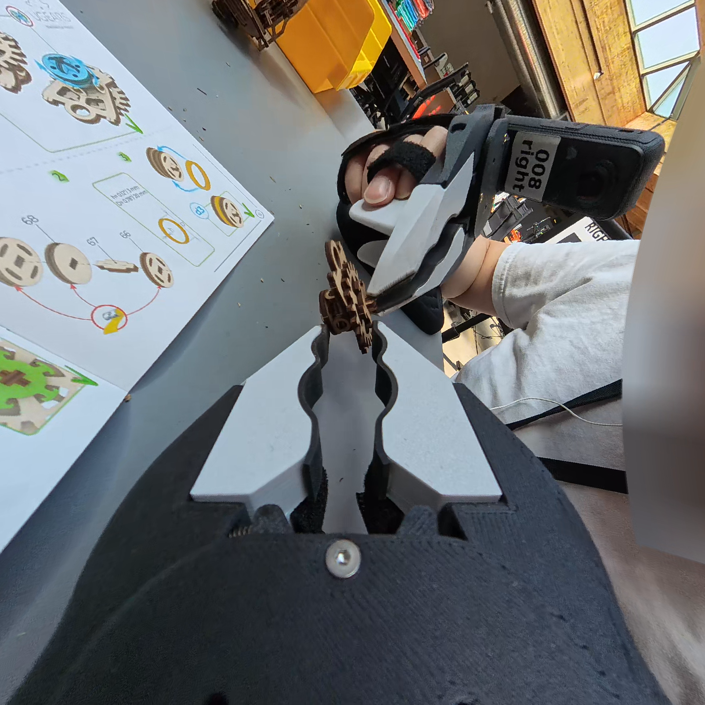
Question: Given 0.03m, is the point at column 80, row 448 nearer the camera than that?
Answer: nope

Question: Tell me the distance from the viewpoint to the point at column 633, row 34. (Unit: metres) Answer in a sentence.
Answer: In this image, the depth of the point at column 633, row 34 is roughly 4.76m.

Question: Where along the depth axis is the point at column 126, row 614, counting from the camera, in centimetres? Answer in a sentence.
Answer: The range from the camera to the point at column 126, row 614 is 4cm.

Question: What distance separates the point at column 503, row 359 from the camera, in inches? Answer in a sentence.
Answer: The distance from the camera to the point at column 503, row 359 is 14in.

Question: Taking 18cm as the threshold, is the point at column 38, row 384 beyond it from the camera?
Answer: nope

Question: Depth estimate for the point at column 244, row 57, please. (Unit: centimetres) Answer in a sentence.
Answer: The point at column 244, row 57 is at a depth of 28cm.

